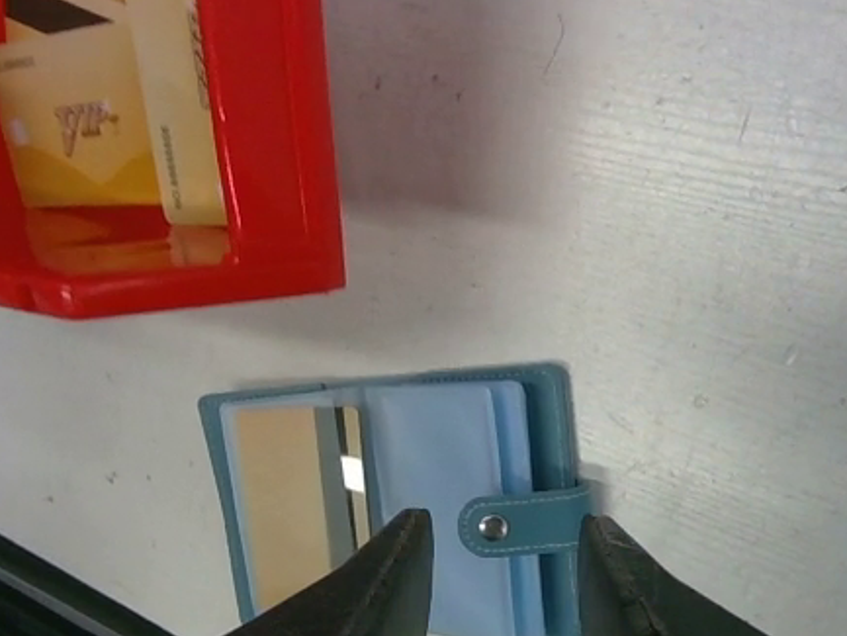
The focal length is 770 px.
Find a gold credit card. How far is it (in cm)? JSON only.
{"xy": [67, 98], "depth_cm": 25.0}
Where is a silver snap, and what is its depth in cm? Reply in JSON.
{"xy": [493, 529], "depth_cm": 26.2}
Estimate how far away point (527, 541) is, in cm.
26.2
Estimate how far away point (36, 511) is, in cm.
40.3
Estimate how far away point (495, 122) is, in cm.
26.4
